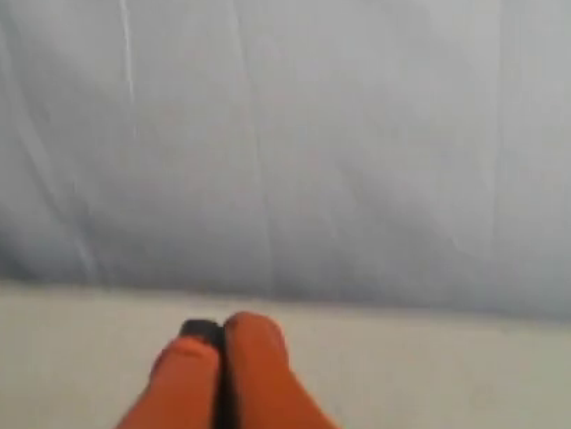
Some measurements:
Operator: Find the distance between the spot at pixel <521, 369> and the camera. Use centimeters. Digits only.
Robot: 63.8
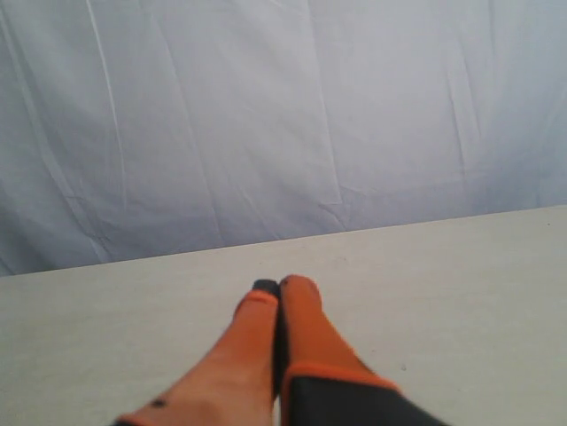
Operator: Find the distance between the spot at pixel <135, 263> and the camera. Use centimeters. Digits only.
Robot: 75.4
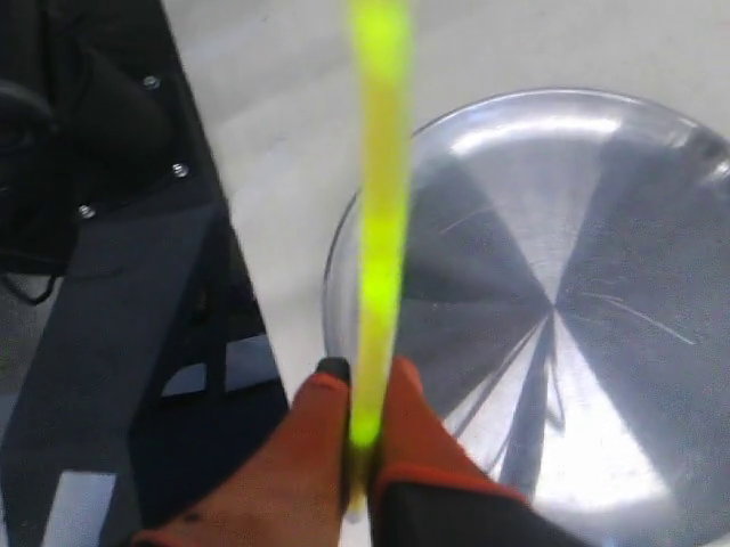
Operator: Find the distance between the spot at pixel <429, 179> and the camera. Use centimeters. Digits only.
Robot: 34.7
